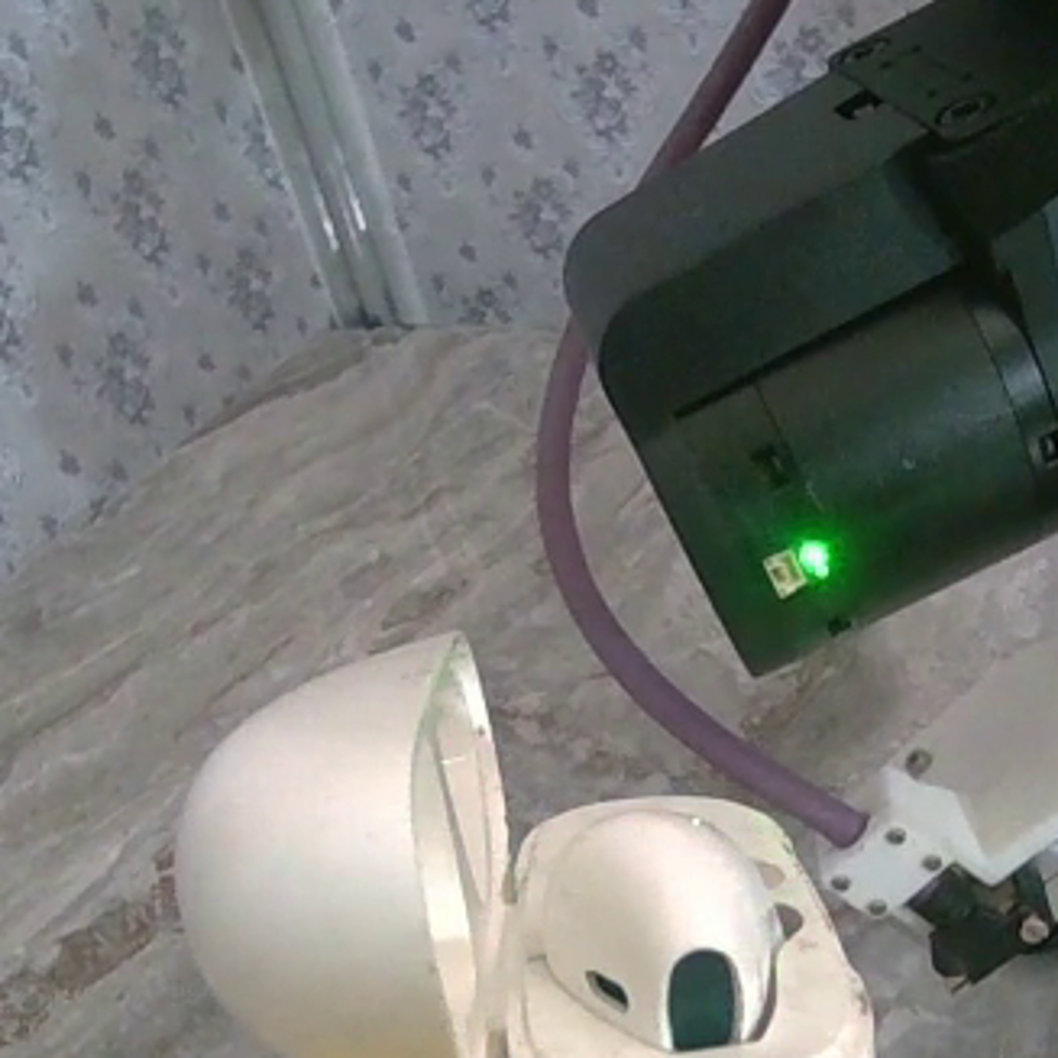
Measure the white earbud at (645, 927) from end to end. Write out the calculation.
Actual span: about 1.3 cm
Endpoints: (542, 913), (773, 945)
Span in pixels = sqrt((773 - 542)^2 + (945 - 913)^2) = 233 px
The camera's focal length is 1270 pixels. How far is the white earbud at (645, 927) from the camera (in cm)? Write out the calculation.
Distance = focal length * actual span / span in pixels = 1270 * 1.3 / 233 = 7.1 cm
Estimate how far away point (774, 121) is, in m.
0.18
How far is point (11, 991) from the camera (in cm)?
37.3
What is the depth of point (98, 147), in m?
0.64
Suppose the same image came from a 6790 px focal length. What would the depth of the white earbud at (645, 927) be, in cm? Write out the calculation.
Distance = focal length * actual span / span in pixels = 6790 * 1.3 / 233 = 37.9 cm
